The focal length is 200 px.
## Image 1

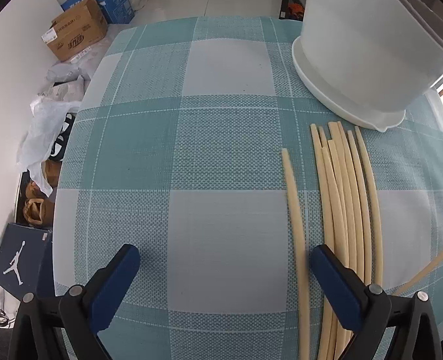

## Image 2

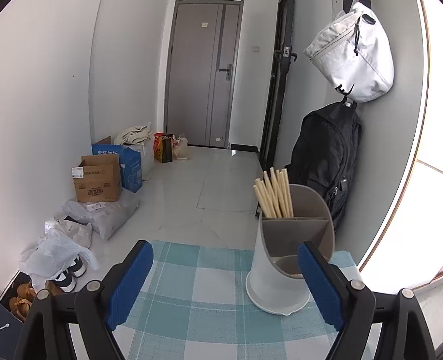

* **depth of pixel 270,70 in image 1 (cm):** 14.3
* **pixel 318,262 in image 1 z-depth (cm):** 9.2
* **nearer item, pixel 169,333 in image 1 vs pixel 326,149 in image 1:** pixel 169,333 in image 1
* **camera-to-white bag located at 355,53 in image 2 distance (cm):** 31.1
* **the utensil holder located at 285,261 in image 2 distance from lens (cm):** 23.4
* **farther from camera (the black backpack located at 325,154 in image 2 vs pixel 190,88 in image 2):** pixel 190,88 in image 2
